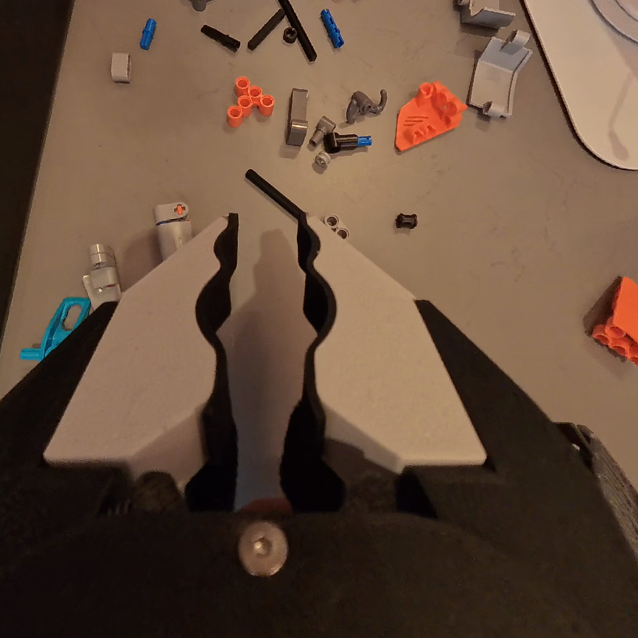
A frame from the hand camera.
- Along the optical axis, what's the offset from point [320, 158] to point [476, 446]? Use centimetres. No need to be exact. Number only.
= -13
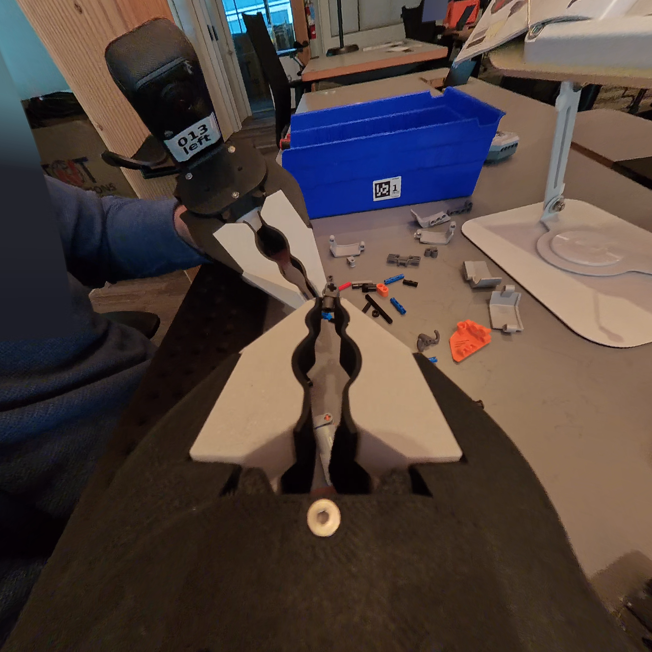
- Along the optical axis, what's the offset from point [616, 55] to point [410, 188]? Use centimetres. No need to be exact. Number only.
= 22
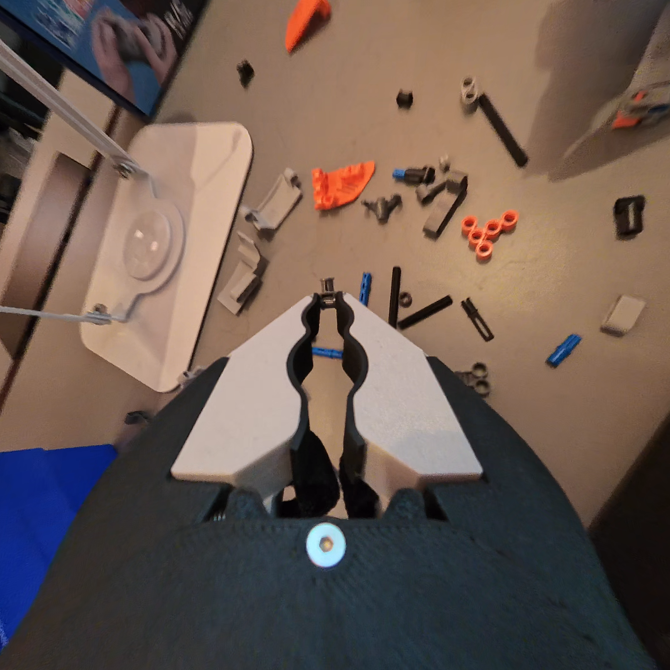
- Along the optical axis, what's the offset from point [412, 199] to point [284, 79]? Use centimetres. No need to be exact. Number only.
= 5
